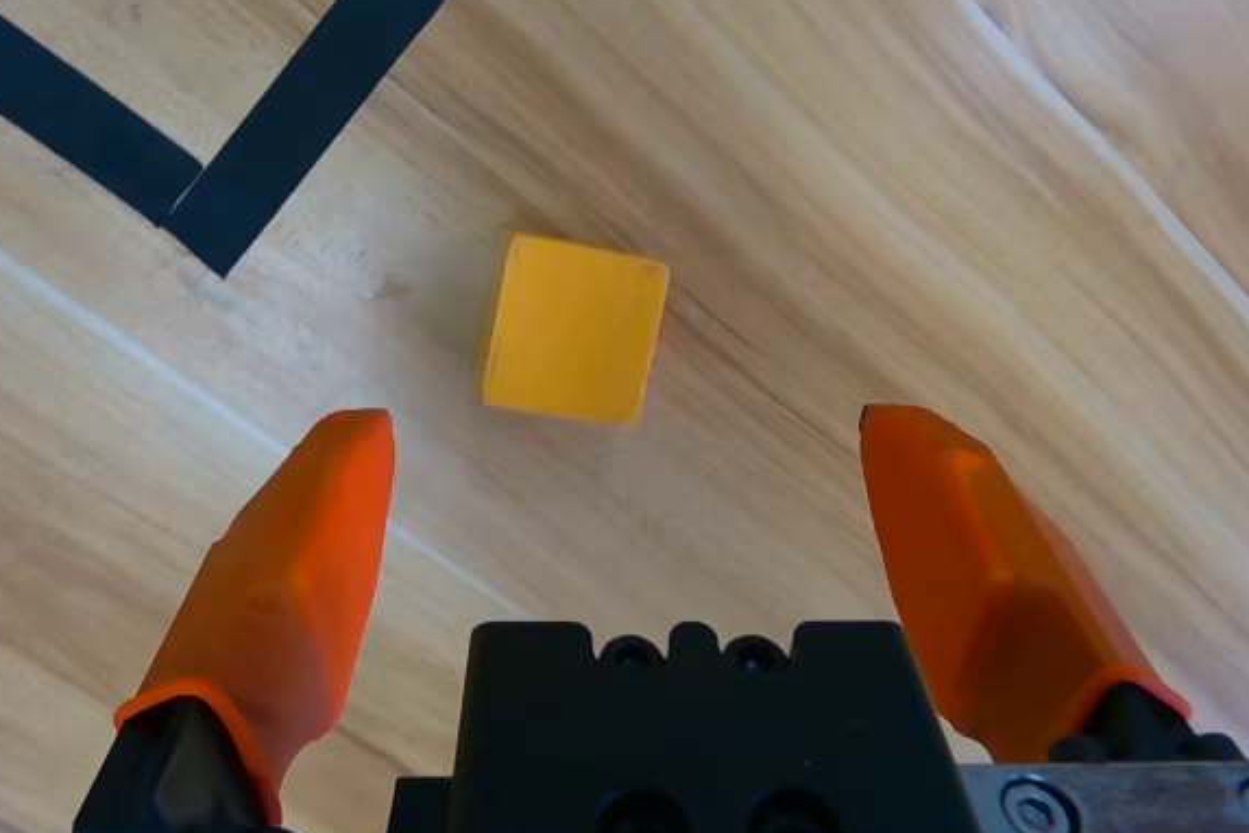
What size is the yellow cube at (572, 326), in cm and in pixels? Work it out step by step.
Actual span ≈ 4.1 cm
Edges: (554, 415), (590, 244)
Span in pixels = √((590 - 554)² + (415 - 244)²) = 175 px
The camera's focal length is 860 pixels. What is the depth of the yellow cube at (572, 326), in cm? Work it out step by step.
Distance = focal length × actual span / span in pixels = 860 × 4.1 / 175 = 20.1 cm
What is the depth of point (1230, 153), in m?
0.259
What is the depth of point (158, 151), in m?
0.213
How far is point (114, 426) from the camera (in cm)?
22.5
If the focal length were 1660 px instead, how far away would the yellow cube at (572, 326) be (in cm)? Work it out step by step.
Distance = focal length × actual span / span in pixels = 1660 × 4.1 / 175 = 38.9 cm
